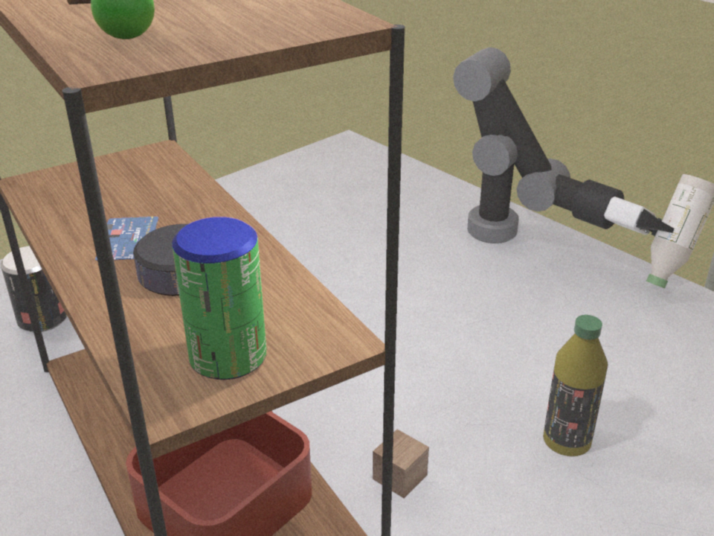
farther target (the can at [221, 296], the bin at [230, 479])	the bin
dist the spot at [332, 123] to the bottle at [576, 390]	2.662 m
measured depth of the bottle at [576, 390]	0.958 m
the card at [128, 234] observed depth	0.882 m
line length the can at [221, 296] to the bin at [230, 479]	0.396 m
